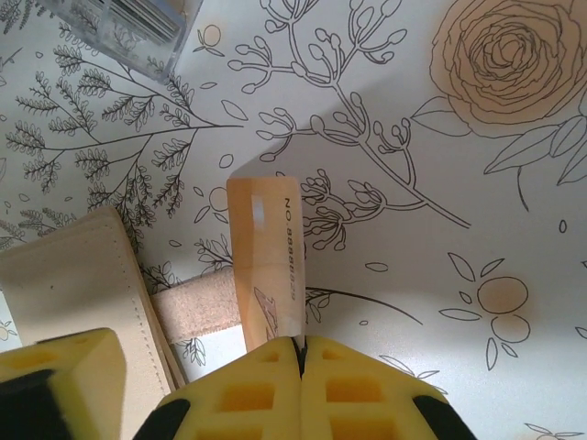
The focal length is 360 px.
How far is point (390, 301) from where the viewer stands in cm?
11.2

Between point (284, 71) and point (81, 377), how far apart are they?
0.099 meters

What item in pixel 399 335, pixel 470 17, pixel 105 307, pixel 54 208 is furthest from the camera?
pixel 54 208

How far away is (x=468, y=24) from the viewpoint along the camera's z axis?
0.092m

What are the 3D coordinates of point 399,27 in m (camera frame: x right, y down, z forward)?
(0.029, -0.053, 0.098)

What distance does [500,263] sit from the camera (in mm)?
99

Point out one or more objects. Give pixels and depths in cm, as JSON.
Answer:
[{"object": "orange-yellow credit card", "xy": [263, 266], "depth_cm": 10.7}]

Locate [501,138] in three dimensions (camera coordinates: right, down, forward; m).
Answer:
(0.054, -0.021, 0.094)

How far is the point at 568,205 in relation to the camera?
0.299ft

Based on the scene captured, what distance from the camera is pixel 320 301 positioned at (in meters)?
0.121

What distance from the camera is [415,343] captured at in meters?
0.112

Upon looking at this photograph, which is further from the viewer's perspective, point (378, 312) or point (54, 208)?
point (54, 208)

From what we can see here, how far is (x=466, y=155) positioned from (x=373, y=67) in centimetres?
3.6

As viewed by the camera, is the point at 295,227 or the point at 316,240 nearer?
the point at 295,227

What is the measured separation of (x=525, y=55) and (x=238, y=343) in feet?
0.418

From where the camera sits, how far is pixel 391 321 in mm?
113

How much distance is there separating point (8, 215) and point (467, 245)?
20.2 centimetres

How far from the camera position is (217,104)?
12.2 centimetres
